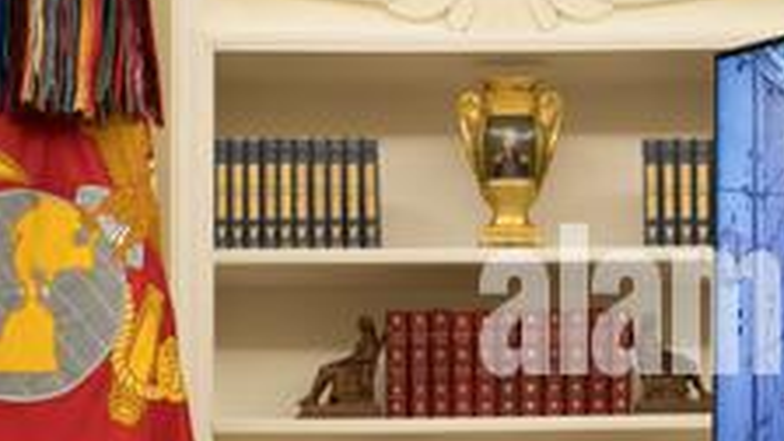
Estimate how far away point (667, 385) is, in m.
4.977
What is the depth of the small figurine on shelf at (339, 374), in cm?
498.8
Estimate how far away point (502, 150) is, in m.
5.051
